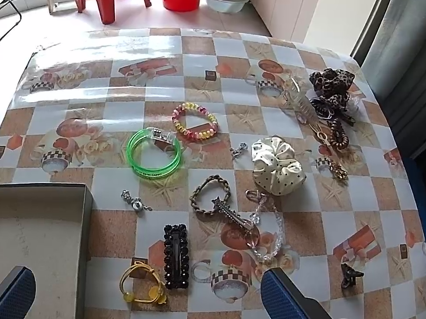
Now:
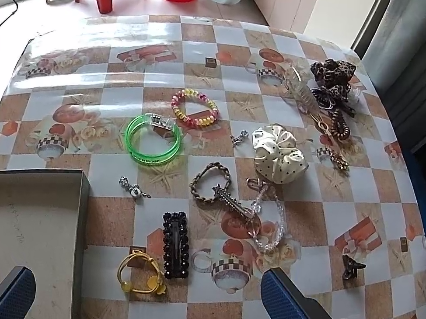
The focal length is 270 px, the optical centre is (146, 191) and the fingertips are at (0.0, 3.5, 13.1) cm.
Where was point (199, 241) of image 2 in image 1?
[199, 253]
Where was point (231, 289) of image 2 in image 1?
[230, 299]
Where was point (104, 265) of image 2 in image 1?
[107, 276]
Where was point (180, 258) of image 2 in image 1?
[180, 269]
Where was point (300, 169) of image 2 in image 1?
[298, 181]
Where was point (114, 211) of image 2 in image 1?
[116, 224]
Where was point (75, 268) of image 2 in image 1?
[78, 278]
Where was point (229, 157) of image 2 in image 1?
[229, 170]
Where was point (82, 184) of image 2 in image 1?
[86, 197]
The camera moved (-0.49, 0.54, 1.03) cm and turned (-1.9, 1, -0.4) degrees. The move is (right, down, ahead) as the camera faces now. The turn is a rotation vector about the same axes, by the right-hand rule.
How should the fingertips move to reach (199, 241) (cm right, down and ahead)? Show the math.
Same point in image 1: (199, 253)
Lens distortion: small
With the camera's turn undone = (199, 253) rotated by (1.9, -1, 0.4) degrees = (193, 244)
Disparity in x = 193 - 199 = -6 px, too small to triangulate
Estimated depth ≈ 31.6 cm
Right of the camera ≈ 6.4 cm
Down from the camera ≈ 6.1 cm
Offset = (right, down, depth) - fingertips = (6.4, 6.1, 31.6) - (0.0, 3.5, 13.1) = (6.4, 2.6, 18.5) cm
Would the fingertips close on that exact spot? no
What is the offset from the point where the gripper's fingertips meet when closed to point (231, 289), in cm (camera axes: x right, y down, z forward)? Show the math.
Same point in image 1: (230, 299)
Lens distortion: too large to triangulate
Estimated depth ≈ 29.1 cm
Right of the camera ≈ 10.0 cm
Down from the camera ≈ 11.6 cm
Offset = (right, down, depth) - fingertips = (10.0, 11.6, 29.1) - (0.0, 3.5, 13.1) = (10.0, 8.1, 16.0) cm
Would the fingertips close on that exact spot? no
